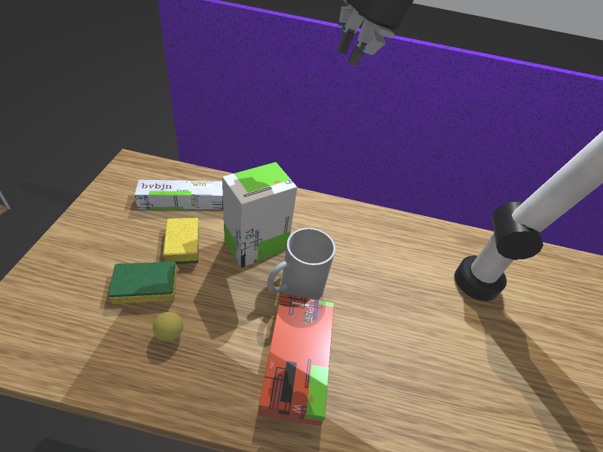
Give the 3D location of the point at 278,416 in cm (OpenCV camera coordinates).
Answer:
(-3.1, 25.5, 51.8)

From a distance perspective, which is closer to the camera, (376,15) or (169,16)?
(376,15)

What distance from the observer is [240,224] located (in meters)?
0.609

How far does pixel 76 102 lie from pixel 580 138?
2.373 meters

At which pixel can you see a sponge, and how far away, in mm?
(143, 282), 614 mm

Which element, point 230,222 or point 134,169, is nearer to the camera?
point 230,222

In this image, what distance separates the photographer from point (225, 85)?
3.360 feet

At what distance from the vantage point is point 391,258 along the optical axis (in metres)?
0.748

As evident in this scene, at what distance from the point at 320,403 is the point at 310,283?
17.4cm

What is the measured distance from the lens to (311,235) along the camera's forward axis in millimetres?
634

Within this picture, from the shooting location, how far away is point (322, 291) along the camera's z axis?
2.142ft

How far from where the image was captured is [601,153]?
0.490 metres

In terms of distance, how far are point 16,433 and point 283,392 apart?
1.007 meters

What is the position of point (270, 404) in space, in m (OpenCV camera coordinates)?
(-0.039, 0.229, 0.500)

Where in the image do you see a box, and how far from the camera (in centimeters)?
(258, 212), 61.0 centimeters

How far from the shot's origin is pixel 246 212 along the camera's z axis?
593mm

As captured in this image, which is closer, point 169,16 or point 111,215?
point 111,215

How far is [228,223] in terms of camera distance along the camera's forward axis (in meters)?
0.664

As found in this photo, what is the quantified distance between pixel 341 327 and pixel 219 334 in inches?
7.65
